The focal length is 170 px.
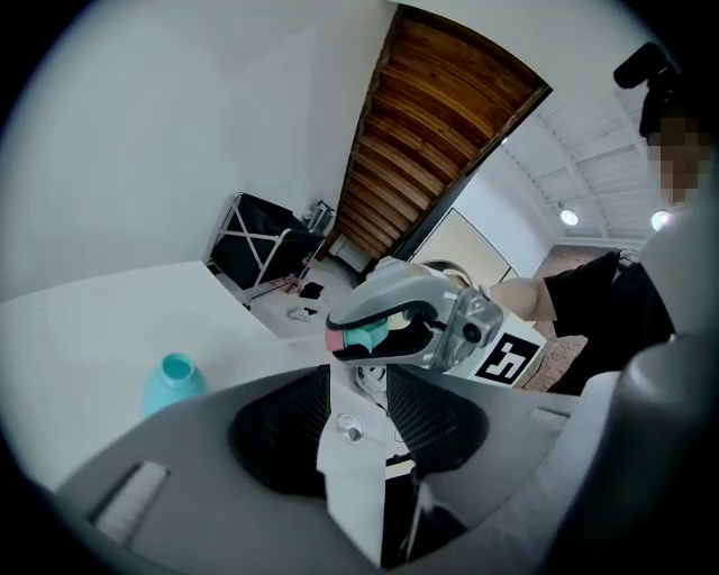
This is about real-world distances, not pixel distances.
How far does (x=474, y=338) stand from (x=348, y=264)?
3863mm

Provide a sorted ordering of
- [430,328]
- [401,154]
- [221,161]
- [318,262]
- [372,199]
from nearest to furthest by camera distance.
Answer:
1. [430,328]
2. [221,161]
3. [401,154]
4. [372,199]
5. [318,262]

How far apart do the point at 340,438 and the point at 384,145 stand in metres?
2.28

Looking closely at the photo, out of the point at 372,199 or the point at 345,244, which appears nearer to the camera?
the point at 372,199

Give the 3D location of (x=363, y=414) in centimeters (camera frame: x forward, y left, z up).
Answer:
(32.3, -1.1, -30.0)

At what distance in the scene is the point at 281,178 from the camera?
125.4cm

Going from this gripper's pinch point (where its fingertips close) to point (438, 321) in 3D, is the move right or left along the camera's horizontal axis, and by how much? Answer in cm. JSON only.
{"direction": "right", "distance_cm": 6.6}

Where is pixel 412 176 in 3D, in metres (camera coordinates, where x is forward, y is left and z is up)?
(1.644, -0.596, 1.148)

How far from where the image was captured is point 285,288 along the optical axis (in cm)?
183.2

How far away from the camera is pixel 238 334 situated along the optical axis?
0.952 ft

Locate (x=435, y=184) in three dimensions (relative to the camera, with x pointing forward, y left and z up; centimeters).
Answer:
(161.5, -83.7, 105.7)

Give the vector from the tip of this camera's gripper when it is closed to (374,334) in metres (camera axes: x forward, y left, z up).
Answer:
(0.046, -0.007, 0.004)

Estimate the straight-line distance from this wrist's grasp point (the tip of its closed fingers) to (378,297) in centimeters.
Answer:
4.6

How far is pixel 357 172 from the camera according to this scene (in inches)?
82.37

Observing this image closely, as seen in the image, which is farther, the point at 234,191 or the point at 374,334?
the point at 234,191

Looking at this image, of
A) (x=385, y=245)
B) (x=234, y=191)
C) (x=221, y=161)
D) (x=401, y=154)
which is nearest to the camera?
(x=221, y=161)

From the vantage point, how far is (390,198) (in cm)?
211.5

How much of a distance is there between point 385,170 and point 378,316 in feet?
7.29

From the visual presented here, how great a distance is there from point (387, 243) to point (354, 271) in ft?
4.44

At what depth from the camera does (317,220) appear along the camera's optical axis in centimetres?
200.5

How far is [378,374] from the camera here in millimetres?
1271

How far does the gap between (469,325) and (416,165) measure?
204.1 centimetres

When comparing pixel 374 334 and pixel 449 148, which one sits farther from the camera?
pixel 449 148

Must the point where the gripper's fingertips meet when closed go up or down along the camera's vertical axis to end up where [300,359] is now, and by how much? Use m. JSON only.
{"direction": "down", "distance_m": 0.121}

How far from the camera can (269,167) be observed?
1.06 m

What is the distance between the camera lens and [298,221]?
1717mm

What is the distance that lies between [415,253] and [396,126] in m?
1.33
